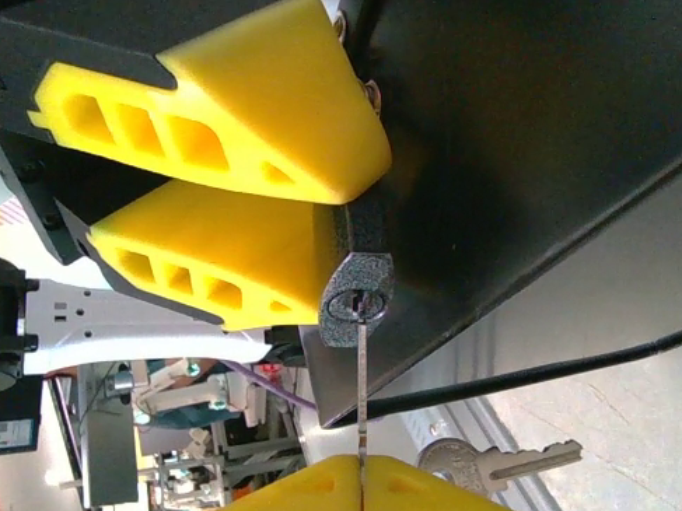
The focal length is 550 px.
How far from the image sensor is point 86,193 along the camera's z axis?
0.462 feet

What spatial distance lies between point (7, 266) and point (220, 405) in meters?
1.126

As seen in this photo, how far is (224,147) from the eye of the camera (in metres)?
0.095

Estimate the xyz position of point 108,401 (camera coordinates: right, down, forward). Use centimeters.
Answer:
(-45.7, 28.7, 107.7)

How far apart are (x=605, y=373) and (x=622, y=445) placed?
0.040m

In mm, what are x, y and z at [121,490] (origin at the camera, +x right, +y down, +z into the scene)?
(-424, 454, 1046)

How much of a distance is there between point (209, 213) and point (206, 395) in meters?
1.430

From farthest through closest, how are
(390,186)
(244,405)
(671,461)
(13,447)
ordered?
(244,405) > (13,447) > (671,461) > (390,186)

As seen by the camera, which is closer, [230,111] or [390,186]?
[230,111]

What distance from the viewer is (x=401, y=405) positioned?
0.530 ft

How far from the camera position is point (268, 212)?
0.135 m

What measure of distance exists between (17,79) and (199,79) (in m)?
0.041

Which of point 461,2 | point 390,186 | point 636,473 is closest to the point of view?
point 461,2

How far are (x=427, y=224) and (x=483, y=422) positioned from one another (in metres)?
0.363

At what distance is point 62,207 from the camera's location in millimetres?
139

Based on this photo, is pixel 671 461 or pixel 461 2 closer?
pixel 461 2

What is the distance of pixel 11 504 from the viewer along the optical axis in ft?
12.669

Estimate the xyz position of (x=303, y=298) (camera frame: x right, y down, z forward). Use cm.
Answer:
(-0.8, 0.9, 11.9)

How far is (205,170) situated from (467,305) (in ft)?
0.173

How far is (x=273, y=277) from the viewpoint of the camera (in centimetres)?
12.2

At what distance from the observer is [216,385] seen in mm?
1487

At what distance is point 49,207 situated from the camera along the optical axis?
14.2 cm

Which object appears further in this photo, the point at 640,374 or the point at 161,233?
the point at 640,374
